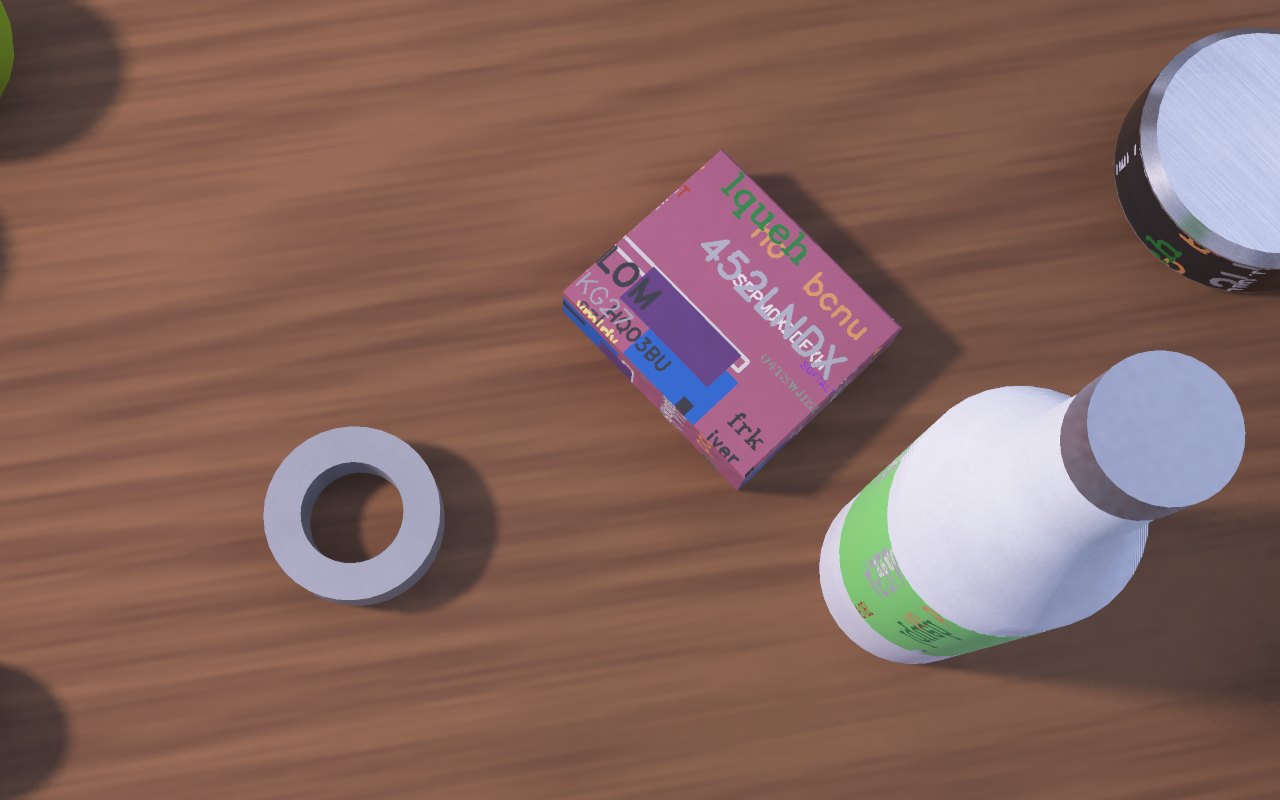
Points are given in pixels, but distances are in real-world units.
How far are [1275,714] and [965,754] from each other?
0.103 m

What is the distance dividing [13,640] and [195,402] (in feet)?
0.307

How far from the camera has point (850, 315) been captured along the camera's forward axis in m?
0.517

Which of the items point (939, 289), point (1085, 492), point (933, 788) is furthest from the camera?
point (939, 289)

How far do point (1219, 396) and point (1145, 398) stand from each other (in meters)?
0.014

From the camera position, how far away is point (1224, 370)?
545 millimetres

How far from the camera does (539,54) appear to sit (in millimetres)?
560

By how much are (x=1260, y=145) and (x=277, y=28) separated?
334mm

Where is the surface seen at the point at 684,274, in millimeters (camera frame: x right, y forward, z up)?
(14, 518, 41)

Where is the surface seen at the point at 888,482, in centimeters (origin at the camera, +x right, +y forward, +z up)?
(6.5, 42.0, -2.2)

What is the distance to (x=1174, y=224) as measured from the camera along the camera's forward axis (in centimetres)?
52.4

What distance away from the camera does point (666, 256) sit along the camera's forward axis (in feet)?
1.703

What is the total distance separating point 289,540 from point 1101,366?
0.275 m

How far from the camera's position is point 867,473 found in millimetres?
532

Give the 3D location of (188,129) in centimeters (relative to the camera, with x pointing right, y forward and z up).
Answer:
(-15.4, 54.8, 9.2)

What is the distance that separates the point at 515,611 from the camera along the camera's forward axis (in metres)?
0.517

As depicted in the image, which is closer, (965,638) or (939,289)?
(965,638)

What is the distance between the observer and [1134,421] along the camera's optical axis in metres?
0.300

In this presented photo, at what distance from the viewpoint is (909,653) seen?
0.487m

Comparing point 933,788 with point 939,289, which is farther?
point 939,289

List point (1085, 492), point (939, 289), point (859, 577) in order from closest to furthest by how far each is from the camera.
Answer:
point (1085, 492) → point (859, 577) → point (939, 289)

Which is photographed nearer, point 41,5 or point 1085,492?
point 1085,492

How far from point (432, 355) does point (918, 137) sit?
0.605ft
